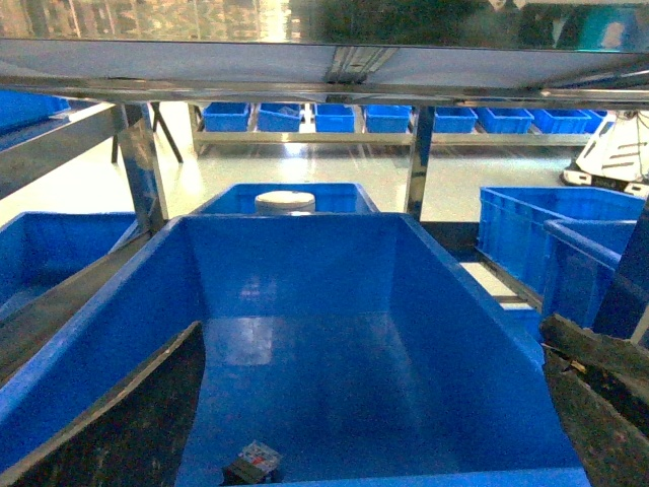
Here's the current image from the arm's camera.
Operator: Now determine: the small dark button located at [255, 464] or pixel [134, 414], which is farther from the camera?
[A] pixel [134, 414] [B] the small dark button located at [255, 464]
Robot: [B] the small dark button located at [255, 464]
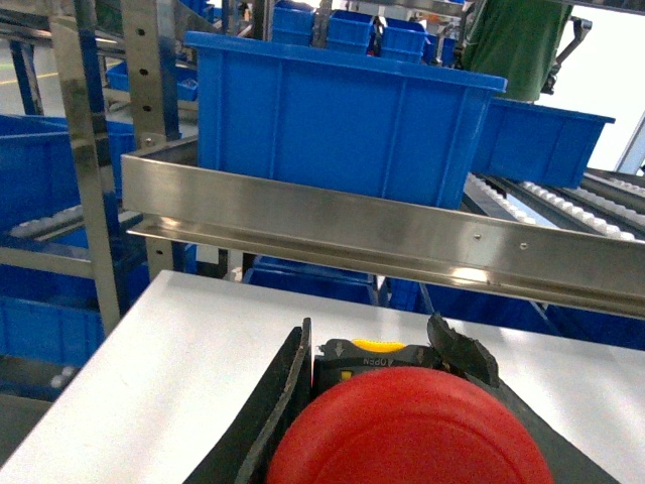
Operator: Now determine: the large blue container located at [343, 121] or the red button located at [408, 429], which is farther from the camera?
[A] the large blue container [B] the red button
Robot: [A] the large blue container
